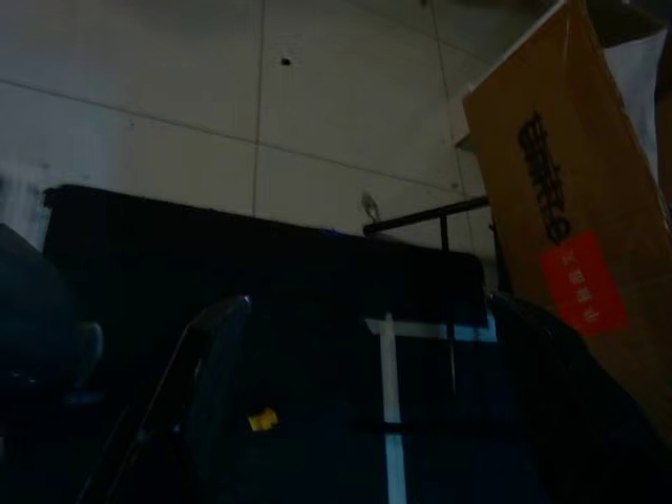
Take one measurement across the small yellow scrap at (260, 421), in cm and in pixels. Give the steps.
Actual size: about 4.4 cm
Opposite edges: (251, 426), (276, 414)
Apparent size = sqrt((276 - 251)^2 + (426 - 414)^2) = 28 px
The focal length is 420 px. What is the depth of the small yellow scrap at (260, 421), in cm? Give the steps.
Depth = focal length * actual size / apparent size = 420 * 4.4 / 28 = 66.0 cm
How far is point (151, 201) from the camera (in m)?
0.78
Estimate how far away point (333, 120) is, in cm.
102.0
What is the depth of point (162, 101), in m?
0.86
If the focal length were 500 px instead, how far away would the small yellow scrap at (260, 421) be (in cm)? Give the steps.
Depth = focal length * actual size / apparent size = 500 * 4.4 / 28 = 78.6 cm
